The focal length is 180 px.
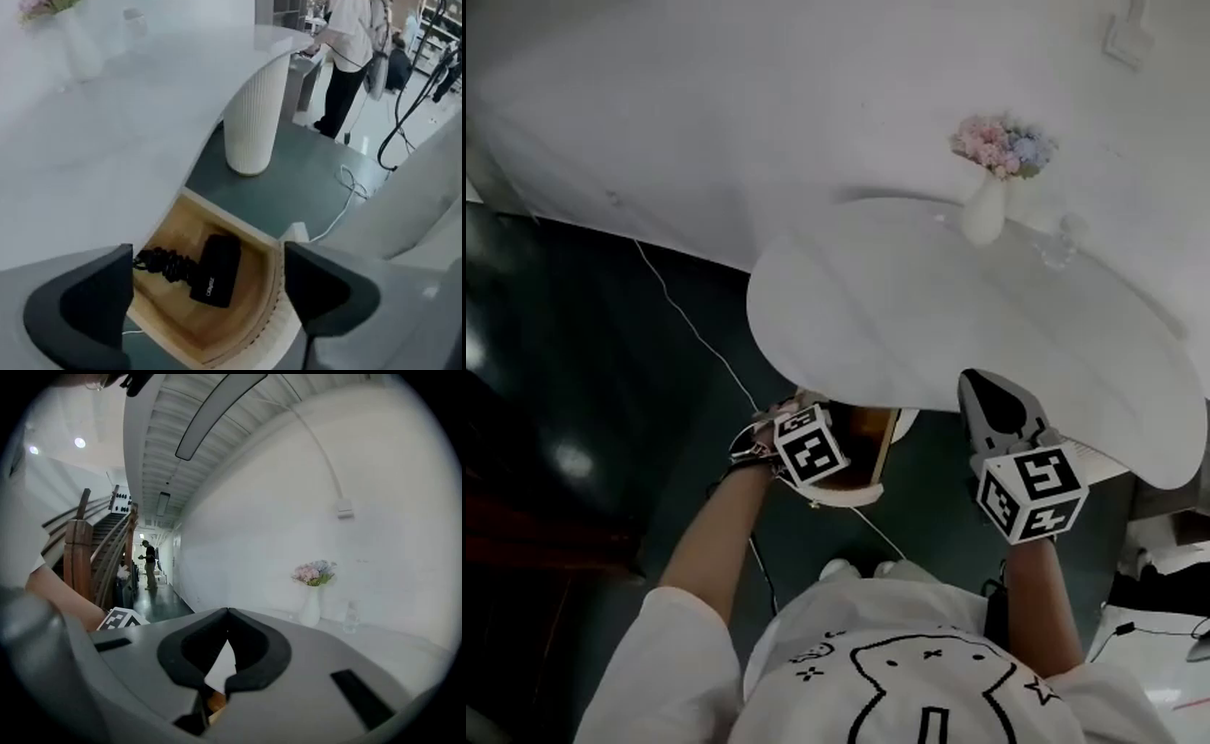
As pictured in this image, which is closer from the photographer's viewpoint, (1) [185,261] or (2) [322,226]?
(1) [185,261]

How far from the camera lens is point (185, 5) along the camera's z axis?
0.502m

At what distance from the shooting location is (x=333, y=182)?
1.043 m

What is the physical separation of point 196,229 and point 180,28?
2.607 ft

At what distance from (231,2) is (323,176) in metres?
1.171

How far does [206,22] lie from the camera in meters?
0.629

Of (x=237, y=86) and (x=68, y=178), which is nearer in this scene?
(x=68, y=178)

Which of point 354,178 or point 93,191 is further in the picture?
point 354,178

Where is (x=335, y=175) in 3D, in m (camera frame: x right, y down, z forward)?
(0.679, -0.046, 1.072)

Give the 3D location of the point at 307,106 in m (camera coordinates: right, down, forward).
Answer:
(0.906, -0.894, 1.857)

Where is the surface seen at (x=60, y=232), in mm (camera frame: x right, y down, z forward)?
(-188, 62, 150)

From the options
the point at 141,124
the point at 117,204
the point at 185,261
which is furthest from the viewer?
the point at 185,261

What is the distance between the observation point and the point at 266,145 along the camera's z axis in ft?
2.898

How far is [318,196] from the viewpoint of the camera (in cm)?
99.8

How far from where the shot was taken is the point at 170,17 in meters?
0.494

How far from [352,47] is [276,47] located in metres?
0.889

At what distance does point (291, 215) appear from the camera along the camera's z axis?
0.942 m

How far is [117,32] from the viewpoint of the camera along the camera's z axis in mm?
403

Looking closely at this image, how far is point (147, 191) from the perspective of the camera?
181 millimetres

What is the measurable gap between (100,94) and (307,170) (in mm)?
1117

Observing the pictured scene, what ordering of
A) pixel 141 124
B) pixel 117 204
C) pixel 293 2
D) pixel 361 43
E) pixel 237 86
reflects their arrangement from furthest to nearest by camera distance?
1. pixel 293 2
2. pixel 361 43
3. pixel 237 86
4. pixel 141 124
5. pixel 117 204

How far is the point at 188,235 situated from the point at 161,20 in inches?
30.29

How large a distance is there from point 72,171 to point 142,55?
460 mm
